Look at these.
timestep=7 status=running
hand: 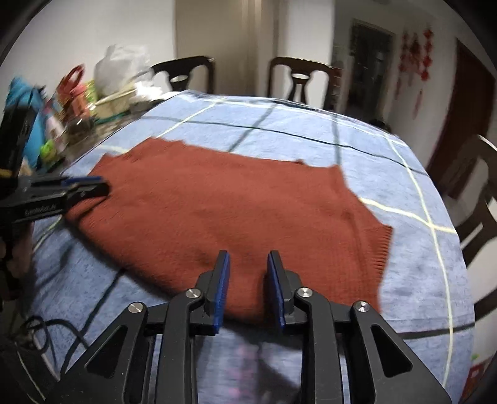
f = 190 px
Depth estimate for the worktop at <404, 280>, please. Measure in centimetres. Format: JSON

{"estimate_cm": 12.7}

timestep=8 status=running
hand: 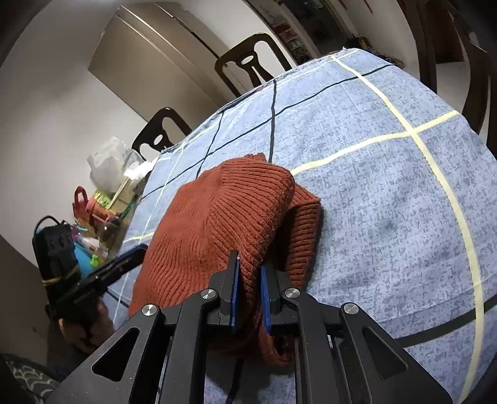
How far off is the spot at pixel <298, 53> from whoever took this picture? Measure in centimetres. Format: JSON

{"estimate_cm": 222.0}

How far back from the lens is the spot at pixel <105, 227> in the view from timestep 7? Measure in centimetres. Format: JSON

{"estimate_cm": 14.5}

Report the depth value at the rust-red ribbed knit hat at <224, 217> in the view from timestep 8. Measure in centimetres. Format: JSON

{"estimate_cm": 14.4}

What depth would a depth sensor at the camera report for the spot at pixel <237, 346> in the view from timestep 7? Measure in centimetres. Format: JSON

{"estimate_cm": 10.2}

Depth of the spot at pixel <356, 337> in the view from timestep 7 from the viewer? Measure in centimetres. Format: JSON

{"estimate_cm": 5.0}

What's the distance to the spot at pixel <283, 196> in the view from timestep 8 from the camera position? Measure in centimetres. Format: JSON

{"estimate_cm": 12.2}

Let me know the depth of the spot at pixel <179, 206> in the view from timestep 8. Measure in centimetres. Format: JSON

{"estimate_cm": 23.6}

